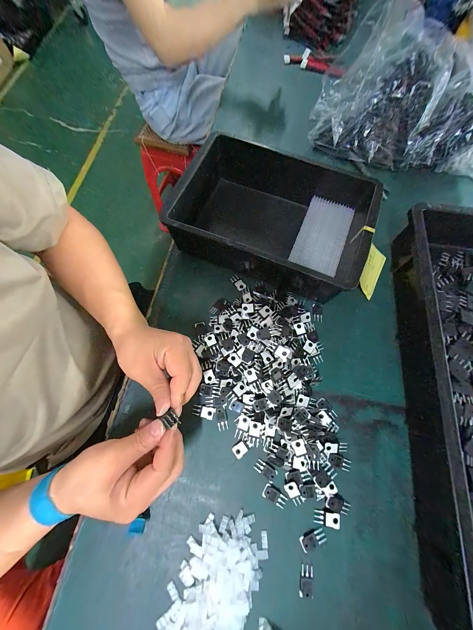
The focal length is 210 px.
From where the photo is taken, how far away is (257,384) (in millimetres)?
283

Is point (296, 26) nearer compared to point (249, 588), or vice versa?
point (249, 588)

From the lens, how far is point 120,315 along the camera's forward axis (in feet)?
0.868

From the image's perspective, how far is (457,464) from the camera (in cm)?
27.1

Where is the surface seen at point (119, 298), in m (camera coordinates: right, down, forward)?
(-0.159, -0.022, 0.280)

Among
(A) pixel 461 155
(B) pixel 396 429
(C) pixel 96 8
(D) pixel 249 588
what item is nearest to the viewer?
(D) pixel 249 588

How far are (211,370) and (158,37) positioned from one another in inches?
35.63

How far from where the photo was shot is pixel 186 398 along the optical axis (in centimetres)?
24.4

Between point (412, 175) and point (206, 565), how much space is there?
2.523 ft

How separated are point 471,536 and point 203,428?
34.9 cm

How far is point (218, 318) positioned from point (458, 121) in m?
0.603

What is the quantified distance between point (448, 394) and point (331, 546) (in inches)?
10.01

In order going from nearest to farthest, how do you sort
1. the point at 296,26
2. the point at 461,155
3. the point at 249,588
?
the point at 249,588, the point at 461,155, the point at 296,26

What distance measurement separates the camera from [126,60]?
1.918 feet

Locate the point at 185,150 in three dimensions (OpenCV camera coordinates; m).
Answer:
(-0.192, -0.622, 0.782)

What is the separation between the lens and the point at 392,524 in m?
0.261

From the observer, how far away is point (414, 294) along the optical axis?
34.0 cm

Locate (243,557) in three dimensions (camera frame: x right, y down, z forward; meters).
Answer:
(0.009, 0.290, 0.246)

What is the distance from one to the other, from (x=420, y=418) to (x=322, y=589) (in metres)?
0.243

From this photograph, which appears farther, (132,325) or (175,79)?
(175,79)

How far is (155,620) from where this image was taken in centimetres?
23.6

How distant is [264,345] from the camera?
0.947 ft

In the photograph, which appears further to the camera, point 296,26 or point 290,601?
point 296,26
